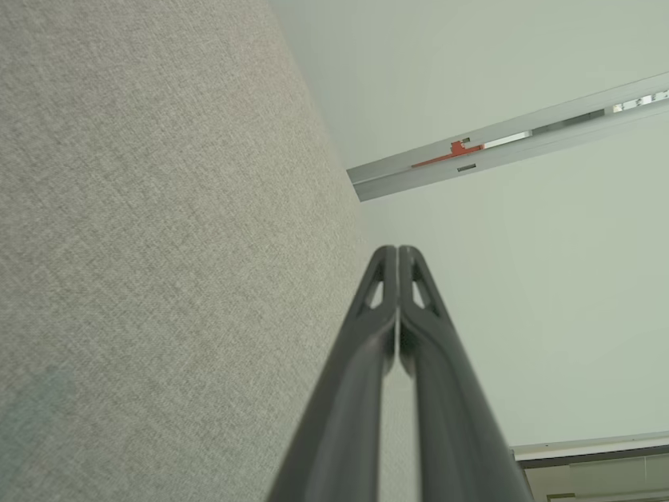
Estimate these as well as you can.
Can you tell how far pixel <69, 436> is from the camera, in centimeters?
14.8
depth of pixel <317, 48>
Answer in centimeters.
65.9
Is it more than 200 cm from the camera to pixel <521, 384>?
no
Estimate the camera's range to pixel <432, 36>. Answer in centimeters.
60.3
